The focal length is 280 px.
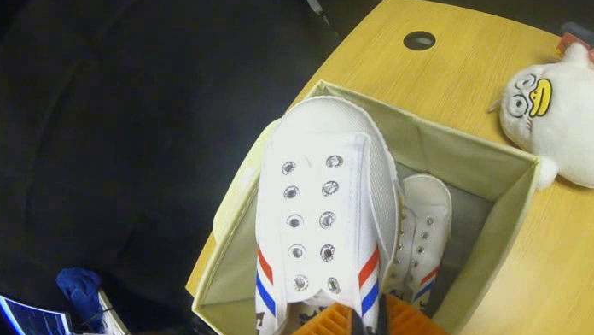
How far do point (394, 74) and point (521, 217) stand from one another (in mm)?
376

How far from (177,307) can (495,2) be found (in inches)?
59.56

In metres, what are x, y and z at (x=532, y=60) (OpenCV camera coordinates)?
(0.376, -0.226, 0.314)

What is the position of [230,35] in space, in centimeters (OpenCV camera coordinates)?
(-20.8, -41.5, 68.9)

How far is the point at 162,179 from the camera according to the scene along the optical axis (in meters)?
0.799

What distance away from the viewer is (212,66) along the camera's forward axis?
2.359ft

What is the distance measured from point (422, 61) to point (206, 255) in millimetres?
568

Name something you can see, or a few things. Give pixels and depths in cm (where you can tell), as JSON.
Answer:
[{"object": "canvas shoe", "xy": [322, 209], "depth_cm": 12.6}, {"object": "dark booth wall", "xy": [158, 81], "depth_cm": 64.1}, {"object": "matt fabric storage box", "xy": [491, 226]}, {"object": "smooth wood-grain desk", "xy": [585, 278], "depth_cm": 17.2}]

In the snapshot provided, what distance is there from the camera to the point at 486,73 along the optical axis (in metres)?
0.350

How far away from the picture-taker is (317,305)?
12.3cm

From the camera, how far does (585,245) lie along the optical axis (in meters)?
0.188

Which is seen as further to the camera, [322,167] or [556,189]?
[556,189]

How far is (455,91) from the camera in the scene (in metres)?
0.366

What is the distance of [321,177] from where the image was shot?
5.12 inches

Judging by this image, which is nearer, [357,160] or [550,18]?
[357,160]

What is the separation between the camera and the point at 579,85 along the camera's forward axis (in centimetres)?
16.7

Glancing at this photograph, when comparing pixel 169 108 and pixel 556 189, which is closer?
pixel 556 189
